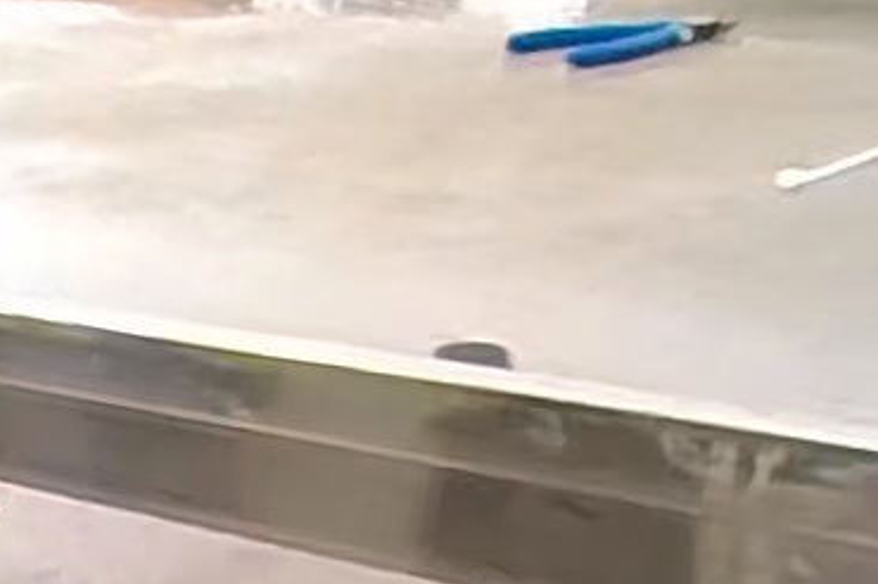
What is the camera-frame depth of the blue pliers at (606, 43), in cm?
98.0
